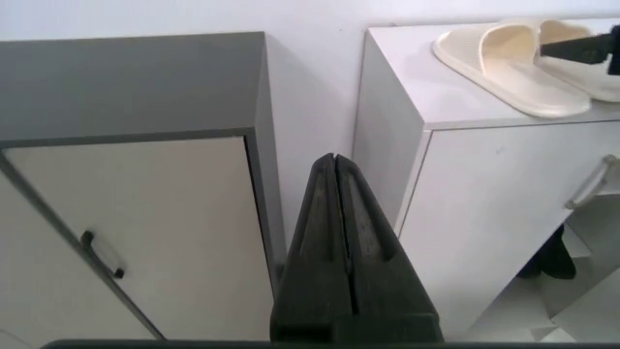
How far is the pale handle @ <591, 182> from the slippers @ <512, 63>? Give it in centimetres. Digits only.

17

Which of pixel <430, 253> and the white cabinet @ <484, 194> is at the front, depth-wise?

white cabinet @ <484, 194>

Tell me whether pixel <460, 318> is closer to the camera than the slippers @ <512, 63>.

No.

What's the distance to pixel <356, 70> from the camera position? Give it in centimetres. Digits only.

52

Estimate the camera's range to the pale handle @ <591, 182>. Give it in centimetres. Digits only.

36

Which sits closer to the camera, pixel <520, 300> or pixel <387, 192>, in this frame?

pixel <387, 192>

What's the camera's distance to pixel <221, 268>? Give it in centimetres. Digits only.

43

